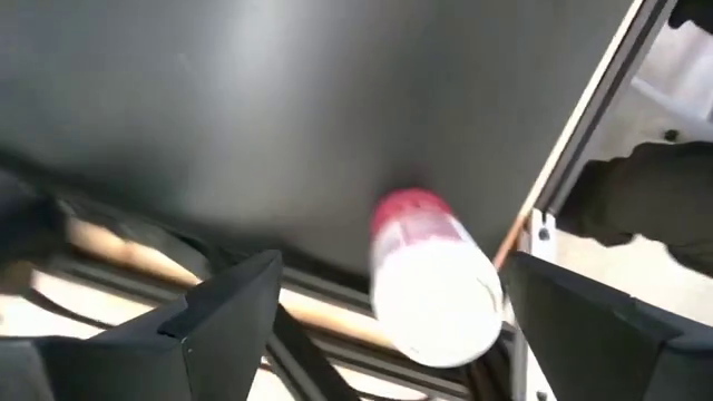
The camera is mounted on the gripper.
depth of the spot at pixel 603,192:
291 mm
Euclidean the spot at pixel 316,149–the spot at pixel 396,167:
63 mm
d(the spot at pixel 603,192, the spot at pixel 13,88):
465 mm
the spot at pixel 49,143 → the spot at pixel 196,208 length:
122 mm
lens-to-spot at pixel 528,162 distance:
283 mm
